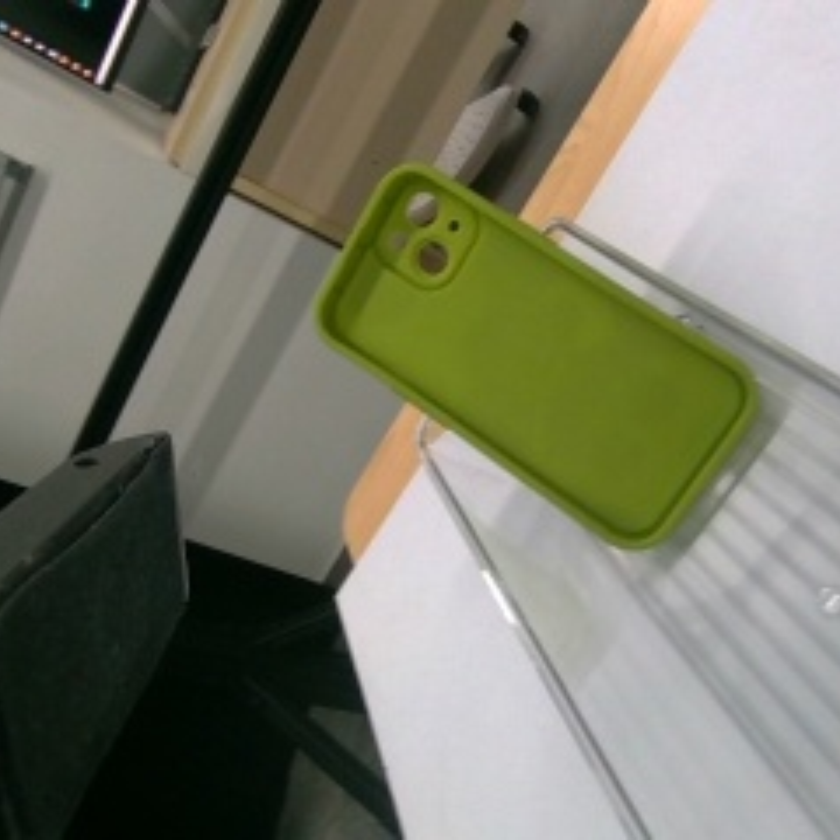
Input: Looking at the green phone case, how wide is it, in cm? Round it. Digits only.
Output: 7
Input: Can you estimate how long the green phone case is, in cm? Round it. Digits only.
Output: 15
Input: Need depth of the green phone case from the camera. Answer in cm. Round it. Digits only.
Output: 27
